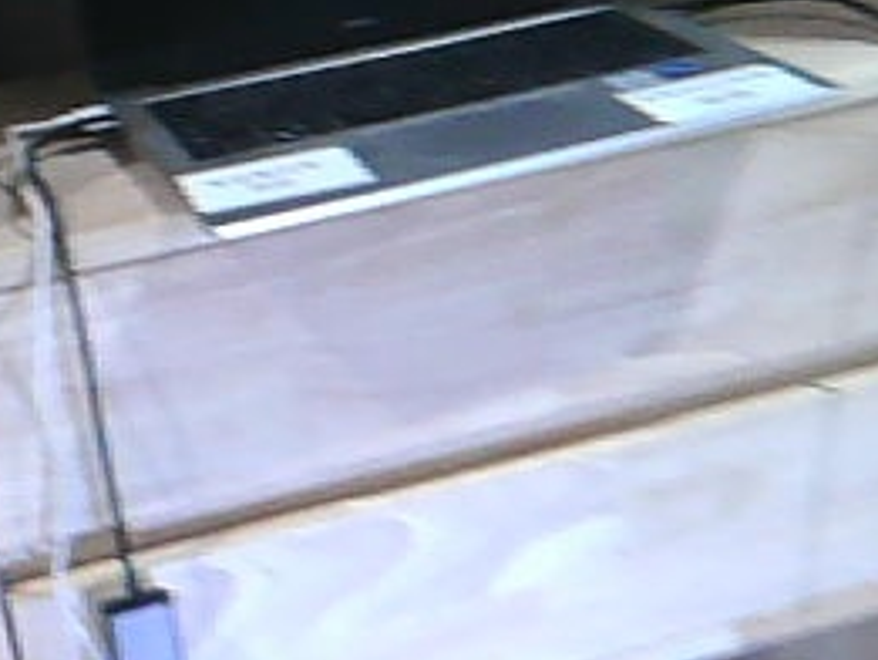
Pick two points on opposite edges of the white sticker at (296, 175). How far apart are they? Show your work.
True size ≈ 8.2 cm
Edges: (186, 196), (361, 163)
Size in the image = √((361 - 186)² + (196 - 163)²) = 178 px
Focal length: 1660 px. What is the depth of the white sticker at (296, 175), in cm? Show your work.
Depth = focal length · true size / size in the image = 1660 · 8.2 / 178 = 76.5 cm
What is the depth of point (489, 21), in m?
0.939
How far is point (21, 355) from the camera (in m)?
0.761
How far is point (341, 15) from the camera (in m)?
0.930
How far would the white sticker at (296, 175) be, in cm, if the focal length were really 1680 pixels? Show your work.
Depth = focal length · true size / size in the image = 1680 · 8.2 / 178 = 77.4 cm
